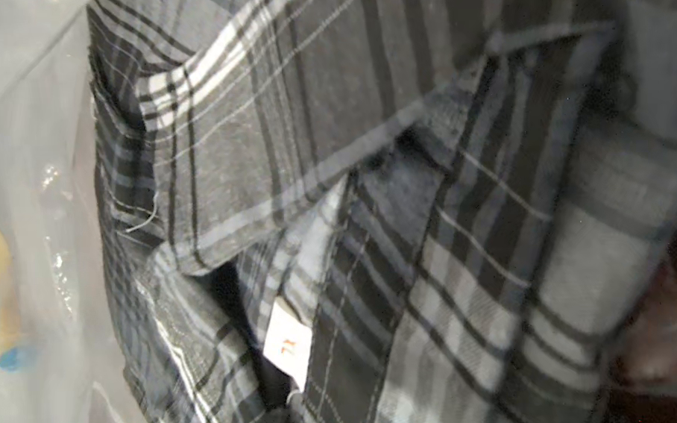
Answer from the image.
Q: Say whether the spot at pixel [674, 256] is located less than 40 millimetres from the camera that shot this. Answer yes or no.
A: No.
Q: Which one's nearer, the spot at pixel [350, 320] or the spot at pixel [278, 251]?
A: The spot at pixel [350, 320].
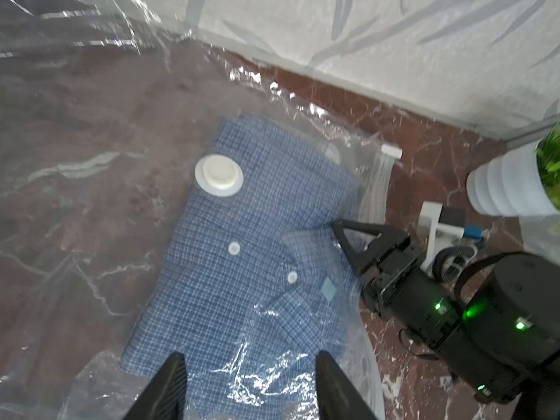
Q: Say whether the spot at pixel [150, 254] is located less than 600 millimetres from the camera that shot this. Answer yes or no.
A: Yes.
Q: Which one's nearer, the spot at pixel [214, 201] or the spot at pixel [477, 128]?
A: The spot at pixel [214, 201].
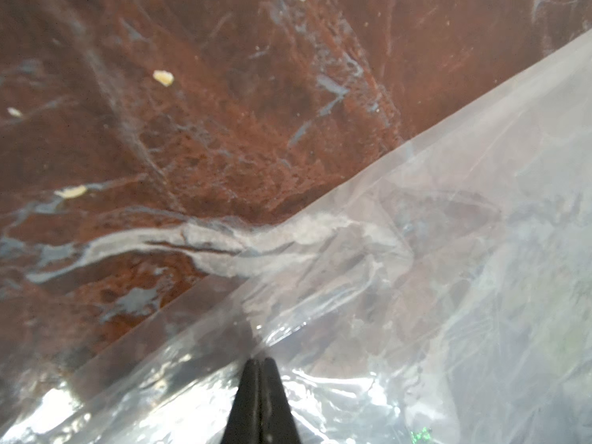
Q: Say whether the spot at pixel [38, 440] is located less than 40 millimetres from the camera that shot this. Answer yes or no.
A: No.
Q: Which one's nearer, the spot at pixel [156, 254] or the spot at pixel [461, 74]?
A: The spot at pixel [156, 254].
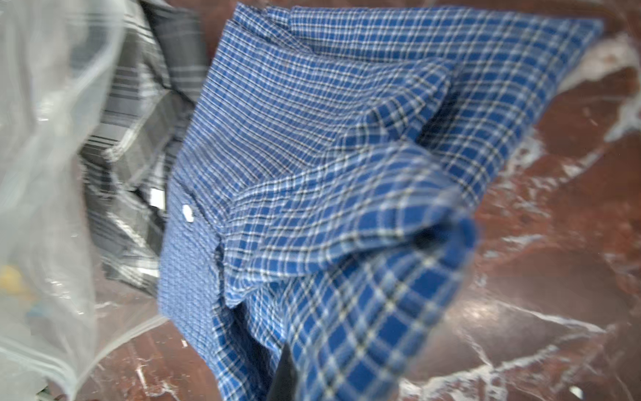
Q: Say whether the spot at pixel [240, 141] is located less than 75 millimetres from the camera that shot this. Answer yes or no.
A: No.
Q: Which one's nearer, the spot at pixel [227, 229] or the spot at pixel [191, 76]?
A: The spot at pixel [227, 229].
